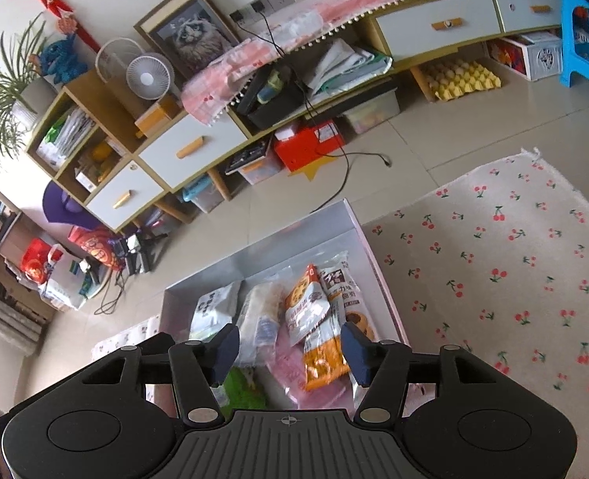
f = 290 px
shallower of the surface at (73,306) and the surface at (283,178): the surface at (283,178)
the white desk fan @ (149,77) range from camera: 83.7 centimeters
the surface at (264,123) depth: 91.3 centimeters
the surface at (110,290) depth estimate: 132.9 centimeters
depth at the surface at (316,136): 96.5 centimeters
